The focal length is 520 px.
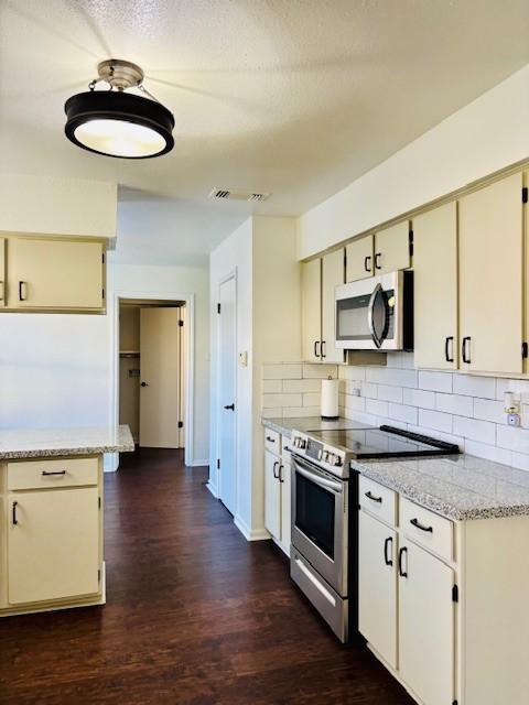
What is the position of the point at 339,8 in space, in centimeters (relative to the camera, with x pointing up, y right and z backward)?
(106, 23, -160)

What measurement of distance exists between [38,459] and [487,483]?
2247mm

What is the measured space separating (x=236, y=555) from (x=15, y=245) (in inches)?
98.7

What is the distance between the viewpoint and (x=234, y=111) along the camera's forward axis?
229cm

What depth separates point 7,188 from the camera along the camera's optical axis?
9.90 ft

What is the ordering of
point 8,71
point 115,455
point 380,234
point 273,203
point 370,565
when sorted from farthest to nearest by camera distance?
point 115,455, point 273,203, point 380,234, point 370,565, point 8,71

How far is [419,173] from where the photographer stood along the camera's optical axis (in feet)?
8.32

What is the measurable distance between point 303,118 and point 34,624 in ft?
9.53

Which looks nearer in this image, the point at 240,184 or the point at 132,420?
the point at 240,184

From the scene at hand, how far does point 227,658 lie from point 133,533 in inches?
74.2

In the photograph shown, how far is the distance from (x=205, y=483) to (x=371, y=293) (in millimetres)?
3540

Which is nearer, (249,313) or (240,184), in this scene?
(240,184)

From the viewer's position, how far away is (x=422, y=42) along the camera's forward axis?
1.77 m

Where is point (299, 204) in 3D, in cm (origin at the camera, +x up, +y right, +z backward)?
(106, 25, -370)

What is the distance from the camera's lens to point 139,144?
2.00m

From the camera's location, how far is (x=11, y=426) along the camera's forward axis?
550 centimetres

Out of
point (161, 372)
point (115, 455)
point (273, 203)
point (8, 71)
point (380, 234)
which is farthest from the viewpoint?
point (161, 372)

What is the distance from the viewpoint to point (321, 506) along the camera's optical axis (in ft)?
9.19

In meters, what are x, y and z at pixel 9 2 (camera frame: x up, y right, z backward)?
(1.05, -0.77, -1.56)

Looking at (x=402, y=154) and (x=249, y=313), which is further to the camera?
(x=249, y=313)

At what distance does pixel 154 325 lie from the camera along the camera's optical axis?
7.69 metres

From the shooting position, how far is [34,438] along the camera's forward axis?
10.2 ft

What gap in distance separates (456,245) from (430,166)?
16.6 inches
